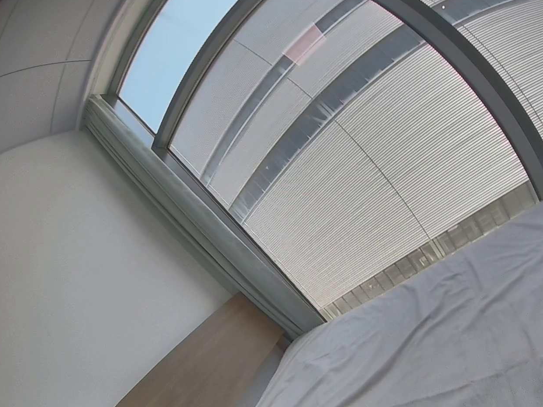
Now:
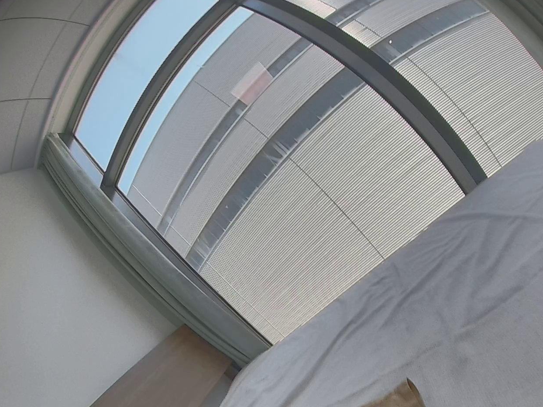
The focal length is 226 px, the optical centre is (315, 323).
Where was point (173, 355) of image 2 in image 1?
[229, 322]
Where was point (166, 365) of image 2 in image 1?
[223, 333]
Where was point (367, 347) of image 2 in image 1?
[452, 349]
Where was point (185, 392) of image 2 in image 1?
[241, 361]
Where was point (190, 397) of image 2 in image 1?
[245, 365]
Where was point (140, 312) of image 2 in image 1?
[195, 279]
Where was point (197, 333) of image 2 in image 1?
[251, 302]
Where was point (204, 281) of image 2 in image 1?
[262, 251]
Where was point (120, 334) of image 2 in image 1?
[176, 301]
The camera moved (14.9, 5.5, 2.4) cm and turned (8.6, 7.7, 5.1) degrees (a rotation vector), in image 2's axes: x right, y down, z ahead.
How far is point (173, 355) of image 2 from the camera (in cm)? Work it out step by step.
Same point in image 1: (229, 322)
Lens distortion: too large to triangulate
Estimated depth ≈ 113.1 cm
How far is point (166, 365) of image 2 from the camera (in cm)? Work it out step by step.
Same point in image 1: (223, 333)
Lens distortion: too large to triangulate
Estimated depth ≈ 107.0 cm
